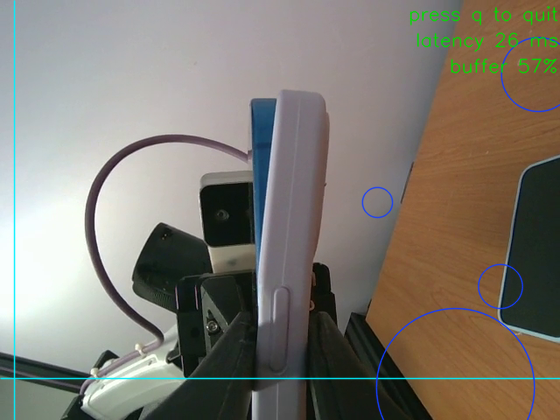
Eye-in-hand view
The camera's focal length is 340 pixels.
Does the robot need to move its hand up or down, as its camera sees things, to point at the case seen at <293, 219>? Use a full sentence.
To point right at the case seen at <293, 219>, the image-frame shift for the gripper is up.
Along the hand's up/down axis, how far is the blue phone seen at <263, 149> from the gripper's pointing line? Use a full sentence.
In the gripper's frame, the blue phone seen at <263, 149>'s up/down displacement from the approach line is 4.6 cm up.
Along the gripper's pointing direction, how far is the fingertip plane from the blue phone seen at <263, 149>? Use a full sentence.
Projected onto the approach axis, the distance from the fingertips to the blue phone seen at <263, 149> comes to 1.4 cm.
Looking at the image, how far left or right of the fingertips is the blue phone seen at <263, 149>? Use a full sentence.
The TCP must translate sideways to align with the blue phone seen at <263, 149>, by 0.6 cm left.
